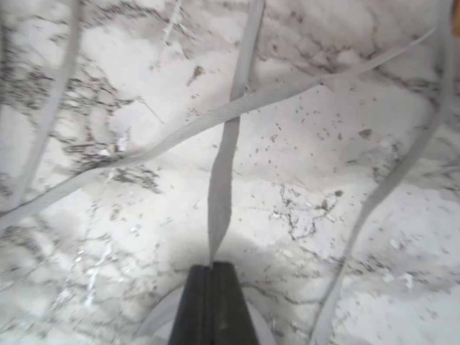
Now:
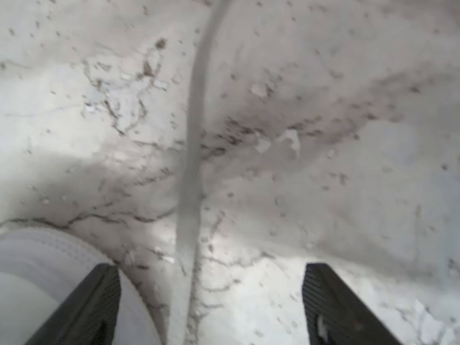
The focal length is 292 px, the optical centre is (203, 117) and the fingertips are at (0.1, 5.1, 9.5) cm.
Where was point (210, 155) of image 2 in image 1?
[351, 273]
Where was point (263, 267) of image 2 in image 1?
out of view
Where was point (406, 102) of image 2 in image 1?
out of view
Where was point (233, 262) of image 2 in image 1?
out of view
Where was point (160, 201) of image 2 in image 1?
[306, 292]
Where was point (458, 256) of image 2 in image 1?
out of view
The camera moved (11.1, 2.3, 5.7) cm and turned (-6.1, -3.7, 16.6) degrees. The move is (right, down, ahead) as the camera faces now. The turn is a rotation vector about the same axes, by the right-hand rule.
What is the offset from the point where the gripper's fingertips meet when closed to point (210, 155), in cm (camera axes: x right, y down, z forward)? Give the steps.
In image 1: (351, 273)
Lens distortion: small
With the camera's turn undone = (351, 273) rotated by (6.1, 3.7, -16.6) degrees = (403, 190)
Parallax in x = 403 - 210 = 193 px
Pixels from centre = 403 - 203 = 200 px
Depth = (focal length * move right - pixels from centre * move ahead) / parallax = (292 * 11.1 - 200 * 5.7) / 193 = (3241.2 - 1140) / 193 = 2101.2 / 193 = 10.9 cm
Right of the camera = (x - centre x) * depth / focal length = (210 - 203) * 10.9 / 292 = 0.3 cm
Down from the camera = (y - centre y) * depth / focal length = (155 - 117) * 10.9 / 292 = 1.4 cm
From the fingertips = (right, down, depth) - fingertips = (0.3, 1.4, 10.9) - (0.1, 5.1, 9.5) = (0.2, -3.7, 1.4) cm
Between the fingers? no
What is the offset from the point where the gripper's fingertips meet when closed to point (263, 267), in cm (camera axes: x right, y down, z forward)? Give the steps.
In image 1: out of view, so can't triangulate
Depth by eye ~ 11.2 cm
Right of the camera ~ 2.3 cm
Down from the camera ~ 5.4 cm
From the fingertips = (right, down, depth) - fingertips = (2.3, 5.4, 11.2) - (0.1, 5.1, 9.5) = (2.2, 0.3, 1.7) cm
Between the fingers? maybe
